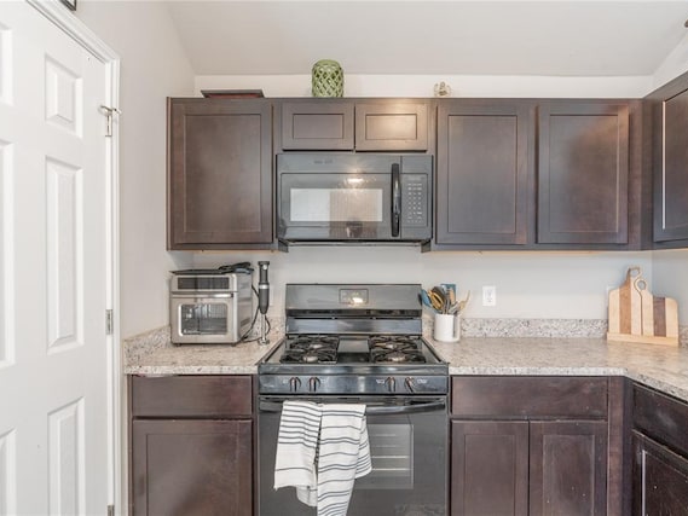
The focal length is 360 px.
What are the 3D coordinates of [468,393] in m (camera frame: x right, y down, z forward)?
(0.53, 0.57, 1.52)

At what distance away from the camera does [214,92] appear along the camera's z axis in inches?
74.1

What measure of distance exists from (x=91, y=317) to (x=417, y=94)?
1964mm

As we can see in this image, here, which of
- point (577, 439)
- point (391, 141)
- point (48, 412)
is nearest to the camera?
point (48, 412)

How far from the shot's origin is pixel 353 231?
182 centimetres

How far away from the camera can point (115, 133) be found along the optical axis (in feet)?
4.86

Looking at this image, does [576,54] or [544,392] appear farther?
[576,54]

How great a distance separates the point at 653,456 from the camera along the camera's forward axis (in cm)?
132

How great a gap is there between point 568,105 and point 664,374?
4.23 feet

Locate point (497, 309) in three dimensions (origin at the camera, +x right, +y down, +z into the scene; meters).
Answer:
(0.92, 0.31, 2.15)

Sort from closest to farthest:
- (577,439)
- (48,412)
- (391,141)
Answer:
(48,412), (577,439), (391,141)

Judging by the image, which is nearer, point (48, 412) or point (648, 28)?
point (48, 412)

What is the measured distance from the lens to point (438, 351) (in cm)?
178

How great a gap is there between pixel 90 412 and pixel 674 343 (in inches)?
106

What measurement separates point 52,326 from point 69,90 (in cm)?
79

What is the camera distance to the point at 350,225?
1.81 meters

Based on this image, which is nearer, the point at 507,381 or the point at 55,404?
the point at 55,404

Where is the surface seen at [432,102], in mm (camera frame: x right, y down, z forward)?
(449, -789, 1829)

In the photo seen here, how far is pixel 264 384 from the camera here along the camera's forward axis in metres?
1.53

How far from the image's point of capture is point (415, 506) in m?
1.49

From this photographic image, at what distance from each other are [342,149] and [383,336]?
41.5 inches

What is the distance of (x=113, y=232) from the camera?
1.46 meters

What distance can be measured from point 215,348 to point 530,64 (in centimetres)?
232
